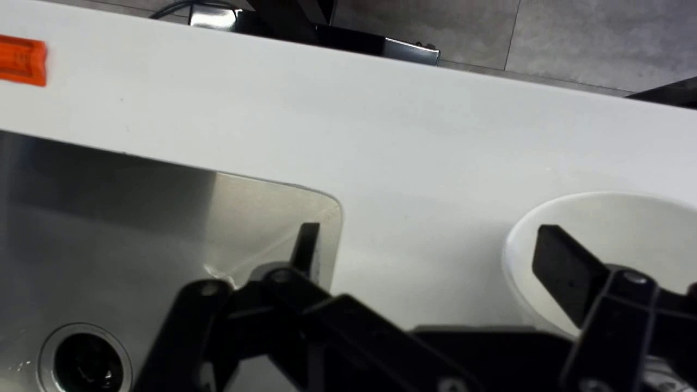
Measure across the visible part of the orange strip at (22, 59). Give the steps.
Real span ≈ 2.8 cm
Opposite edges: (19, 82), (26, 38)
Span in pixels = sqrt((26 - 19)^2 + (82 - 38)^2) = 45 px
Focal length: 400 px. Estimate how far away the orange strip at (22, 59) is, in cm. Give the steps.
Depth = focal length * real span / span in pixels = 400 * 2.8 / 45 = 24.9 cm
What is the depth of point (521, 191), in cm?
23.8
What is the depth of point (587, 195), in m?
0.224
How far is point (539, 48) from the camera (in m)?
1.096
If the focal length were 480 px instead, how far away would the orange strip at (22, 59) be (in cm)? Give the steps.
Depth = focal length * real span / span in pixels = 480 * 2.8 / 45 = 29.9 cm
